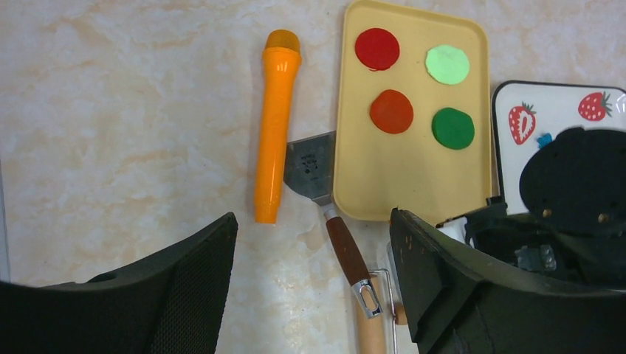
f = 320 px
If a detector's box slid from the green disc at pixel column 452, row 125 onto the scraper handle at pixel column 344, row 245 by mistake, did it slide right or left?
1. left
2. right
1.
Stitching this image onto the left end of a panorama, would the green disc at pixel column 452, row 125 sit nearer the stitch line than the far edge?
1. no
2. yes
2.
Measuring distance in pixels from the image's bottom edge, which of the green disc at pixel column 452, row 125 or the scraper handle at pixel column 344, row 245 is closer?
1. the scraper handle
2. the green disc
1.
